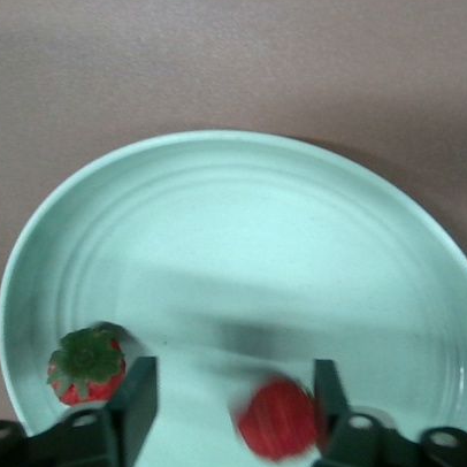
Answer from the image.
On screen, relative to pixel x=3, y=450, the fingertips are higher.
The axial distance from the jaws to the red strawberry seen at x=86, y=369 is 1.6cm.
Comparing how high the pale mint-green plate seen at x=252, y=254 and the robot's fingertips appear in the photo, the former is higher.
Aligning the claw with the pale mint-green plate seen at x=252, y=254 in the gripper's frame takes 0.6cm right and 5.0cm up.
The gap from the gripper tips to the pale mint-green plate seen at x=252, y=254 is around 5.4cm.
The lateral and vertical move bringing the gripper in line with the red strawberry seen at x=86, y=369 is 6.1cm left and 0.3cm up.
